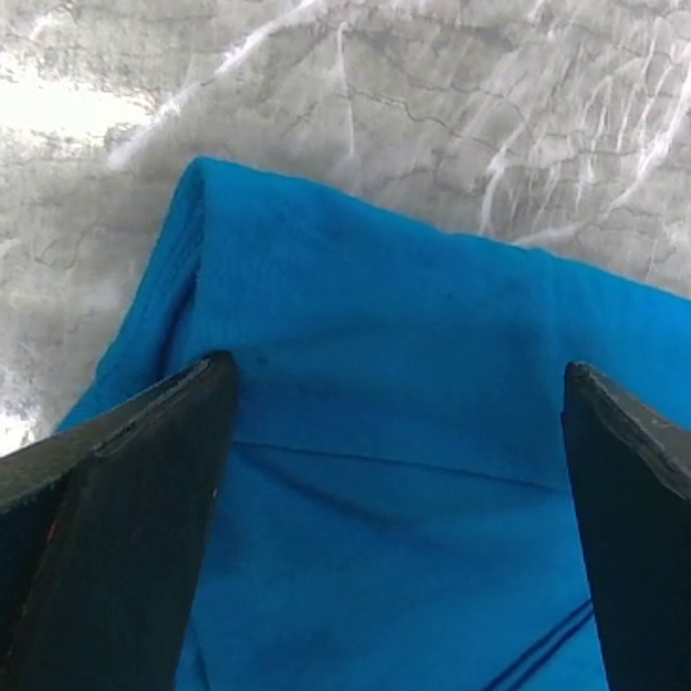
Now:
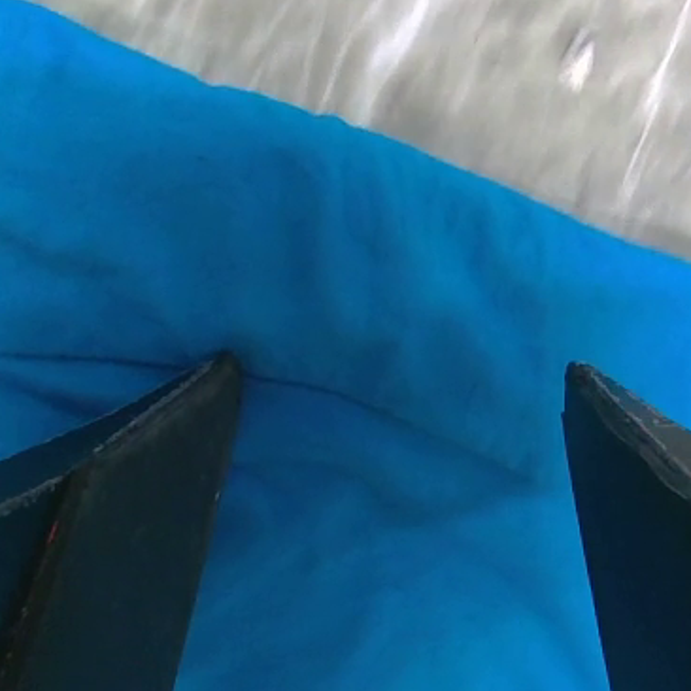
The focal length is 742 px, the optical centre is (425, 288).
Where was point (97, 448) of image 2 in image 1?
on the gripper
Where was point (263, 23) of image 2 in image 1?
[613, 45]
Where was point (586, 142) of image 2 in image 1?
out of view
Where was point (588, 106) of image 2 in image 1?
out of view
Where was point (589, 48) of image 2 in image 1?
out of view
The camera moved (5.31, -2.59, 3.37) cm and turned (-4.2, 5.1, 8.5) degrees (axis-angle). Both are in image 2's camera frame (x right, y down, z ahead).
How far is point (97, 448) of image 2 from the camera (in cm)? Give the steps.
In image 1: it moves with the camera, so can't triangulate
Depth by eye ~ 9.6 cm
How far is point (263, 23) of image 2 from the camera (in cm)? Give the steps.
In image 1: (613, 45)
Lens distortion: small
With the camera's turn undone = (613, 45) rotated by (4.2, -5.1, -8.5) degrees = (506, -33)
Shift in x = 506 - 263 = 243 px
Pixels from centre = 506 - 425 = 81 px
Depth = (focal length * move right - pixels from centre * move ahead) / shift = (742 * 5.31 - 81 * 3.37) / 243 = (3940.02 - 272.97) / 243 = 3667.05 / 243 = 15.1 cm
